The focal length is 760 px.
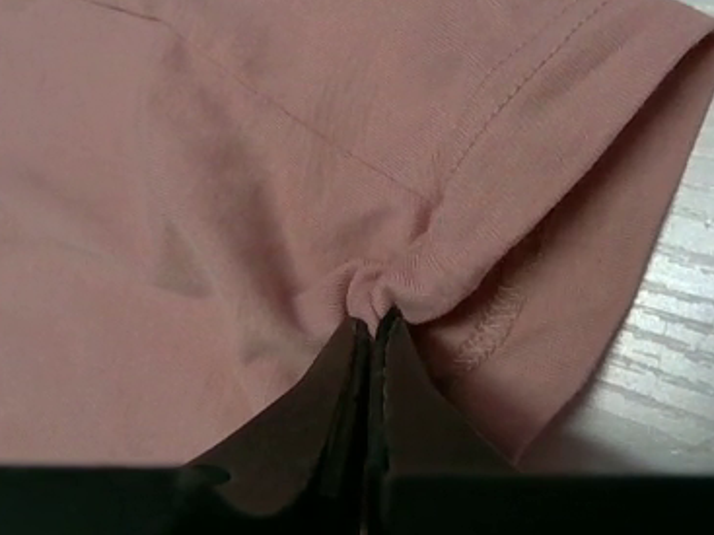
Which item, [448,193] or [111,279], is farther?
[111,279]

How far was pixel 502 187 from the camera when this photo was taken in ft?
0.472

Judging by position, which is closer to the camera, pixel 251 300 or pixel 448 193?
pixel 448 193

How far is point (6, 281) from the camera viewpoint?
21.7 cm

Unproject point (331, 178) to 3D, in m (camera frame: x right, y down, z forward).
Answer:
(-0.005, -0.020, 0.168)

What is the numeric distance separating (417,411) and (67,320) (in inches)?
5.39

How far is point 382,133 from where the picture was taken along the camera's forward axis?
0.162m

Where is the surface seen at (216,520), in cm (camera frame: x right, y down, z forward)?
(-0.7, 1.3, 4.1)

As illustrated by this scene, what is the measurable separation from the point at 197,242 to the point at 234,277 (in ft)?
0.047

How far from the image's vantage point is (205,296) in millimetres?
182

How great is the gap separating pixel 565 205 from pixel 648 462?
49 millimetres

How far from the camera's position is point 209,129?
18.6 cm

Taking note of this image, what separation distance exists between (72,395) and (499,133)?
0.422ft

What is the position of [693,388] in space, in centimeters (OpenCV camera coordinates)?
(5.9, 2.1, 12.9)

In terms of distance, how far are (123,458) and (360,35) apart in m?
0.115

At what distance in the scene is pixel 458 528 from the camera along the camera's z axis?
0.106 ft

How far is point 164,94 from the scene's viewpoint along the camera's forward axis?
194 mm

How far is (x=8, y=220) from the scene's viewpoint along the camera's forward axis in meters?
0.218

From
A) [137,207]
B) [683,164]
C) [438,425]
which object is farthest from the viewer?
[137,207]

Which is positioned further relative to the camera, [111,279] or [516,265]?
[111,279]

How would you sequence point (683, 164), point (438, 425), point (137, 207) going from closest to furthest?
point (438, 425)
point (683, 164)
point (137, 207)

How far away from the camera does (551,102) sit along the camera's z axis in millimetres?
142
